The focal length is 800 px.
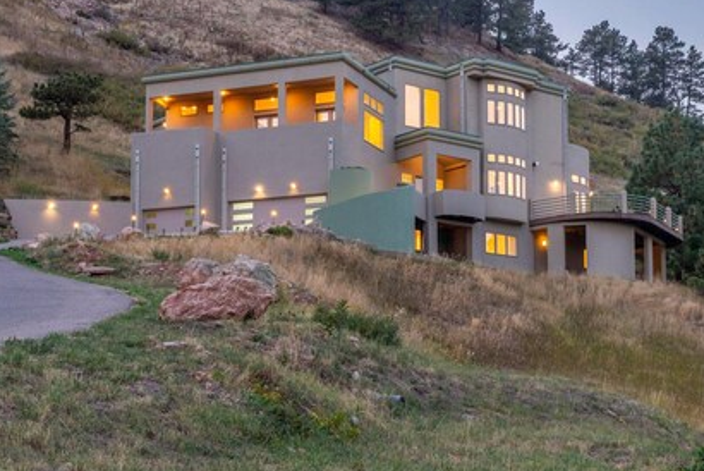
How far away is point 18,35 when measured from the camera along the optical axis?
5865 cm

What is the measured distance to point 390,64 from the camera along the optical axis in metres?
39.4

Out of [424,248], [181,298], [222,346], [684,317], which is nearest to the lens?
[222,346]

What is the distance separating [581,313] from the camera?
82.5 ft

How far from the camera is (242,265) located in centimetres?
1474

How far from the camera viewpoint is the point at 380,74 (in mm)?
39783

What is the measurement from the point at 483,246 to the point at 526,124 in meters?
7.65

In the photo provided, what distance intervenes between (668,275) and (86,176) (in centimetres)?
2931

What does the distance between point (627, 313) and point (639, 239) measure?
49.3 ft

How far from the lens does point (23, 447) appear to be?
646 centimetres

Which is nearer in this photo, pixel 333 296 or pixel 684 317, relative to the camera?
pixel 333 296

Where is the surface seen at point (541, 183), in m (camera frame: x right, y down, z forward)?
(9.75, -2.69, 40.82)

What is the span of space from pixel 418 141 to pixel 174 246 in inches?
640

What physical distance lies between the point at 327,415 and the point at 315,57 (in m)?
26.6

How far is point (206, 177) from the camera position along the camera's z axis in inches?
1363

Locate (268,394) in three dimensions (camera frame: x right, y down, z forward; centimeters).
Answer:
(-95, 183, 935)

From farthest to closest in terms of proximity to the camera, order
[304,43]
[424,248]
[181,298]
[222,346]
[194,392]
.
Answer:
[304,43], [424,248], [181,298], [222,346], [194,392]

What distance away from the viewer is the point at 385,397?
35.8 feet

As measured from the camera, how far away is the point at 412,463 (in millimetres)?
7753

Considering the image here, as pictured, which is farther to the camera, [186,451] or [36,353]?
[36,353]

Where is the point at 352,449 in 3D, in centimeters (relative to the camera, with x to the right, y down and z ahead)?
(1, 225, 848)

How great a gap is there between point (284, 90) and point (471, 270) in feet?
41.3

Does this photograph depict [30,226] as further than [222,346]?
Yes
